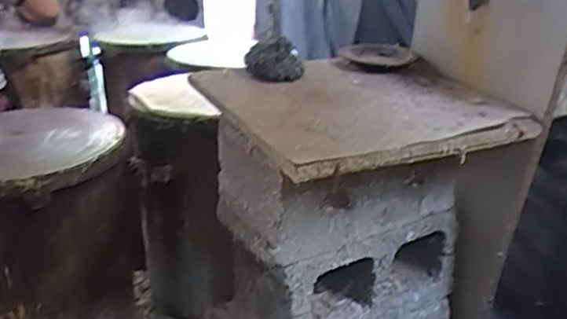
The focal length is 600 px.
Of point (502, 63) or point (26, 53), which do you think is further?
point (26, 53)

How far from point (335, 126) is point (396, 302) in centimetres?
40.4

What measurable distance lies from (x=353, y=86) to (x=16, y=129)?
2.033 ft

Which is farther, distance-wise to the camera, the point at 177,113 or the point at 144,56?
the point at 144,56

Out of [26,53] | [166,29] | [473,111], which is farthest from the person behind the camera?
[166,29]

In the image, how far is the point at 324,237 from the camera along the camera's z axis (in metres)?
0.934

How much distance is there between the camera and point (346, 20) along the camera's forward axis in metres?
2.906

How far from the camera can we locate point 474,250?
1.090 metres

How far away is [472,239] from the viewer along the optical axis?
1.086m

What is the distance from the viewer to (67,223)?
101.7 cm

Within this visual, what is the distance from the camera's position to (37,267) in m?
1.038

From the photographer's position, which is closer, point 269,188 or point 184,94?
point 269,188

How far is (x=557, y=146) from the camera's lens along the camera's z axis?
153.6cm

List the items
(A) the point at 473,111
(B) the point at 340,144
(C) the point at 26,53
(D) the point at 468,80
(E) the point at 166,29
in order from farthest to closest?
1. (E) the point at 166,29
2. (C) the point at 26,53
3. (D) the point at 468,80
4. (A) the point at 473,111
5. (B) the point at 340,144

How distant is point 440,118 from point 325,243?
260 mm

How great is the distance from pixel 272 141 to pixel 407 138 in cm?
18.6

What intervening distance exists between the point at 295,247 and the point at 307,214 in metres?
0.055

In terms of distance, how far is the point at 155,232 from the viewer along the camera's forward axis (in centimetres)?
151.2

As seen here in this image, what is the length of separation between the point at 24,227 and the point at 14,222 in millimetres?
19

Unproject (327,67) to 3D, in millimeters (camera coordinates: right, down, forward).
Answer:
(85, -177, 1155)

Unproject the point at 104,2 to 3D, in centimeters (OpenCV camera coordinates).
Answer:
(-69.0, -60.3, 232.0)

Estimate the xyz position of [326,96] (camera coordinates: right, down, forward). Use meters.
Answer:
(0.071, -0.104, 0.997)

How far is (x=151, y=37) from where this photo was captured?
2300mm
